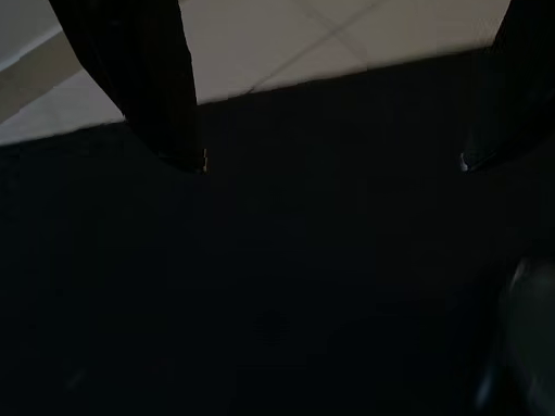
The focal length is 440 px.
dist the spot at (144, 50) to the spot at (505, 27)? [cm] Around 7.0 cm.
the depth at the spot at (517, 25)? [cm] Around 8.1 cm.
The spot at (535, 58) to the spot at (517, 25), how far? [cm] Around 1.0 cm.
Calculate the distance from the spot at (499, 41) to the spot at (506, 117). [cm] Around 1.7 cm.
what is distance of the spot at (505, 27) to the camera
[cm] Around 8.7 cm.
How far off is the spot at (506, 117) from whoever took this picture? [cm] Around 8.6 cm.
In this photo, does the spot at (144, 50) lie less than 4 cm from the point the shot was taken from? No.
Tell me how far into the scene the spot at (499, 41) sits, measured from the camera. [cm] Around 8.9 cm.
